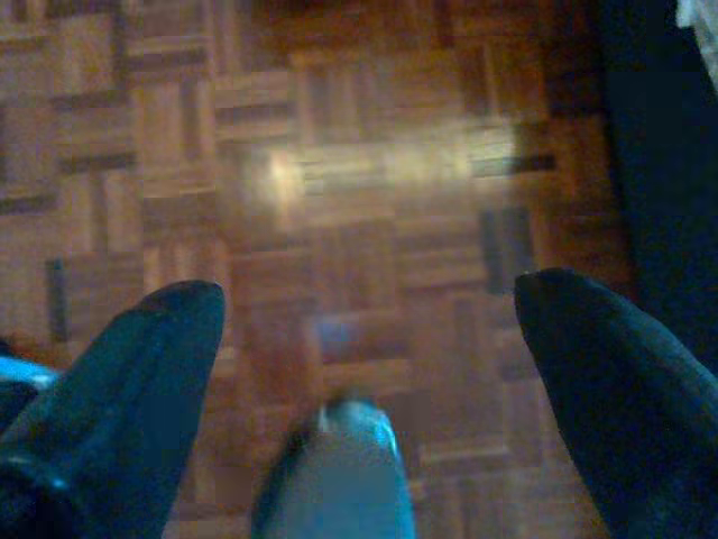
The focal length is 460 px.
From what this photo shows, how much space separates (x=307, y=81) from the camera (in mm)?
708

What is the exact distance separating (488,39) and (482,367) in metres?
0.533

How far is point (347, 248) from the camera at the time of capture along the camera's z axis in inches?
27.07

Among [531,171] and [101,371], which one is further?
[531,171]

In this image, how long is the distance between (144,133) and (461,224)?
0.515m

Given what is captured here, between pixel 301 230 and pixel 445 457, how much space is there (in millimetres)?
406

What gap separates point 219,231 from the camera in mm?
688

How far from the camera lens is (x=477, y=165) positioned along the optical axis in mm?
700

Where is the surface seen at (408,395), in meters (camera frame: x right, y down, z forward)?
(0.083, 0.192, 0.675)

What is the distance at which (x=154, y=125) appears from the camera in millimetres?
704

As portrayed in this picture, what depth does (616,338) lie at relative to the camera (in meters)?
0.067

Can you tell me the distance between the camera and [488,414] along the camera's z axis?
2.225 feet

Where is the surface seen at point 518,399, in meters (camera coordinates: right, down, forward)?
(0.251, 0.199, 0.679)

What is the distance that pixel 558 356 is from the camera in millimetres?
83

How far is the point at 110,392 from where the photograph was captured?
5.9 centimetres

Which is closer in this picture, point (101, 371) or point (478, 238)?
point (101, 371)

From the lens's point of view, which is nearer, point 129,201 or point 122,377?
point 122,377

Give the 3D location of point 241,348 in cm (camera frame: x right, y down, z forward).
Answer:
(-16.8, 12.1, 67.6)

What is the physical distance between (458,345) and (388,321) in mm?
112

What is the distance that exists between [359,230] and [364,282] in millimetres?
79

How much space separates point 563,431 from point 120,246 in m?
0.733
